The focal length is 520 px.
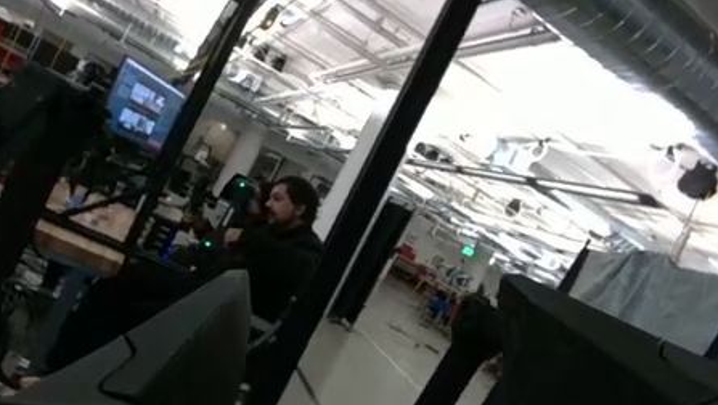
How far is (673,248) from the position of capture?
4364 millimetres

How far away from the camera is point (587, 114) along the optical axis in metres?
4.073

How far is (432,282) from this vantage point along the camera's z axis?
5.225 metres

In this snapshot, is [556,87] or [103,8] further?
[103,8]

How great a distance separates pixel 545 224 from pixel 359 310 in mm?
1984

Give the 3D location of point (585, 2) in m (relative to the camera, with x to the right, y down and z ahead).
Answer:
(1.074, -0.952, 2.552)

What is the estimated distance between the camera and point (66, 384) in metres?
0.059

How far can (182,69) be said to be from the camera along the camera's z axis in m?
5.091

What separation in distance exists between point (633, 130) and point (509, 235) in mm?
1605

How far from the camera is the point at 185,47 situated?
506.7 centimetres

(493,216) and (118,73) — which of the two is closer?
(118,73)

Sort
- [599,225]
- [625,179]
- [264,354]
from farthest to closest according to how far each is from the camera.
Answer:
[599,225], [625,179], [264,354]

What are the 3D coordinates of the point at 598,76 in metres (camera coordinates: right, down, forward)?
(1.569, -0.829, 3.529)

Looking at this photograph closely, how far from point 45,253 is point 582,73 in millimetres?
3343

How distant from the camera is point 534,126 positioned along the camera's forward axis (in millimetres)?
4659

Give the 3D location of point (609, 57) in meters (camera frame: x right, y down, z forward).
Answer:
(1.317, -0.766, 2.832)

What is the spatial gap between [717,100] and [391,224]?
2.738 m

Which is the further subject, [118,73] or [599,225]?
[599,225]

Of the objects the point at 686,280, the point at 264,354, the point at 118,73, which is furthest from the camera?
the point at 118,73

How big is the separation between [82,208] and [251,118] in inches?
136.07

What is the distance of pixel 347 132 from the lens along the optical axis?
17.625 ft

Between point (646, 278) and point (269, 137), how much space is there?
12.217 ft

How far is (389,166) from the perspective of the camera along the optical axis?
0.700 m
